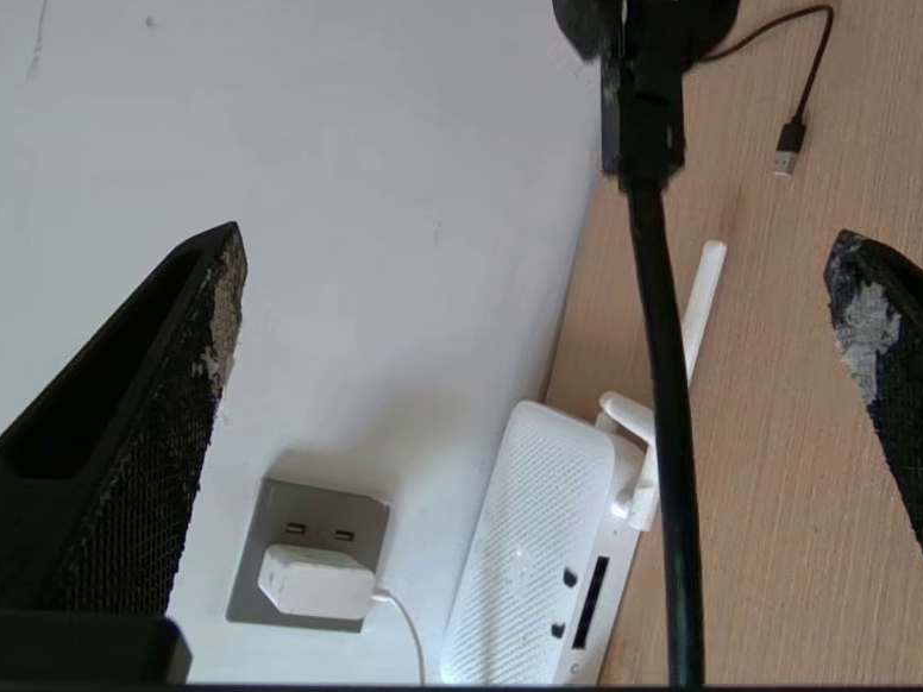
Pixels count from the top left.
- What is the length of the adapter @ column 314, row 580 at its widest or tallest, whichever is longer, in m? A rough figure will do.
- Around 0.07 metres, longest side.
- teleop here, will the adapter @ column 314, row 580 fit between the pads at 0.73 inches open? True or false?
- false
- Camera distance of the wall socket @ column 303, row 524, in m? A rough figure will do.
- Estimated at 0.49 metres.
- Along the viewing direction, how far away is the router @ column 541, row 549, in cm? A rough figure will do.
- 48 centimetres, roughly.
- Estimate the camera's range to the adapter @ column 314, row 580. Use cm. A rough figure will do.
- About 46 centimetres from the camera.
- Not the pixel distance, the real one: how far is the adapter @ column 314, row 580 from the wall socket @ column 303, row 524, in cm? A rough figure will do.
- ~4 centimetres
